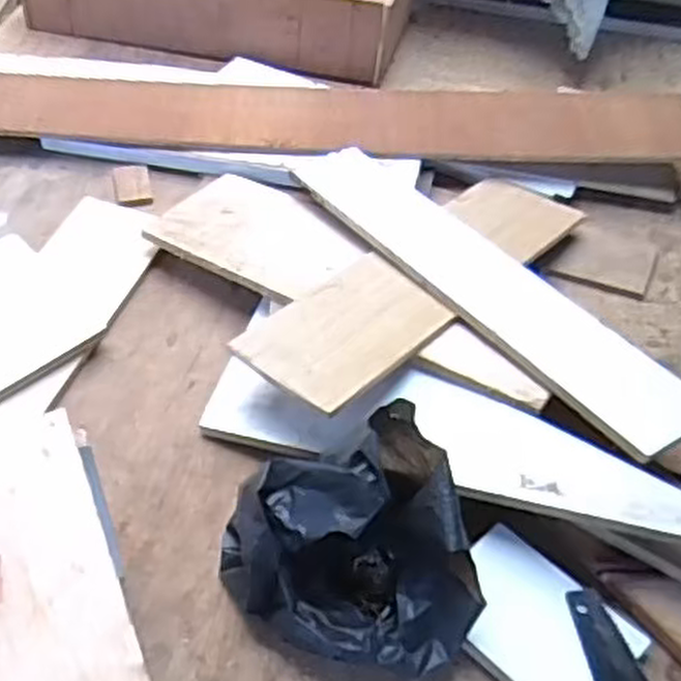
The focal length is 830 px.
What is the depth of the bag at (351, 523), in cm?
65.8
